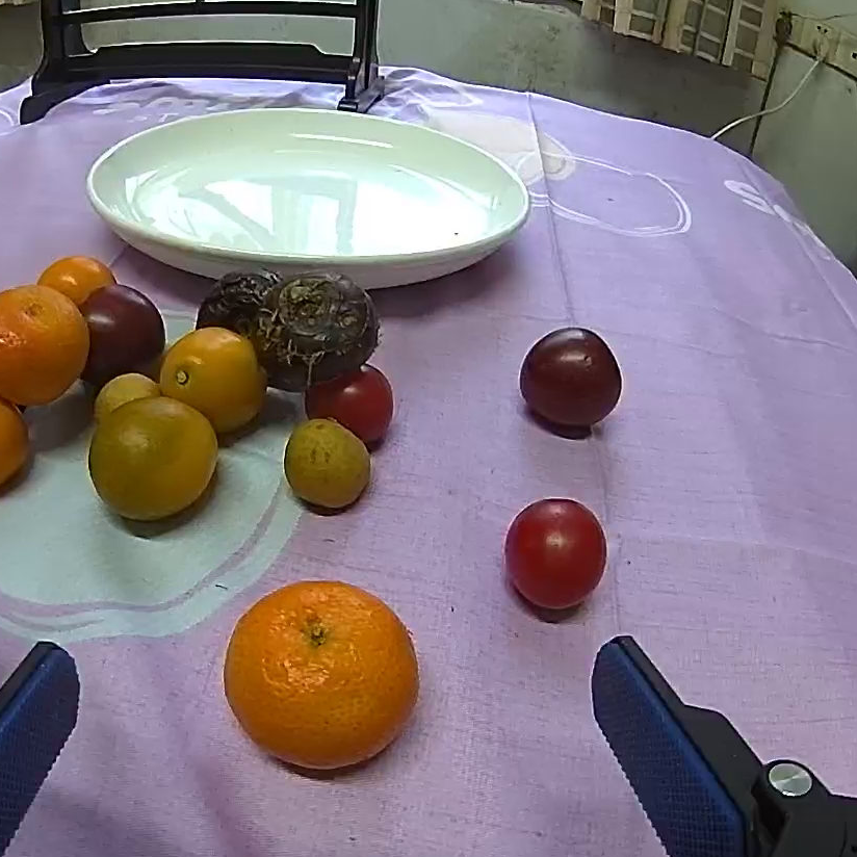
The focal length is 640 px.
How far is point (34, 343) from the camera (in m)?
0.192
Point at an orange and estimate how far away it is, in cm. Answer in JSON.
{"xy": [321, 675], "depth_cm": 13.1}
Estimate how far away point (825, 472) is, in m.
0.229
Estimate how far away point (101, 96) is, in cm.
59.4
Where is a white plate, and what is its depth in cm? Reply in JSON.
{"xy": [309, 200], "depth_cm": 37.3}
